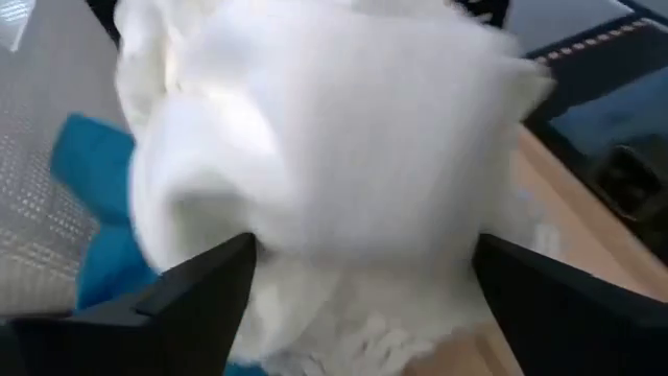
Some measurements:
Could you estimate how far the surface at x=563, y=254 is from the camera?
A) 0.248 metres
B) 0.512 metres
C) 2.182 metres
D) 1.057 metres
A

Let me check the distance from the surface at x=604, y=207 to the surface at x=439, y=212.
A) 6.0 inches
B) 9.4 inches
B

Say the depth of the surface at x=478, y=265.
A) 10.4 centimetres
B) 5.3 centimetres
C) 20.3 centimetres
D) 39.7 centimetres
A

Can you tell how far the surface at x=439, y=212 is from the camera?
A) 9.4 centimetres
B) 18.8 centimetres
A

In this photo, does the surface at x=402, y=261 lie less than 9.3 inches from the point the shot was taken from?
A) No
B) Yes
B

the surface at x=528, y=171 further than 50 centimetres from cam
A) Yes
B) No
B

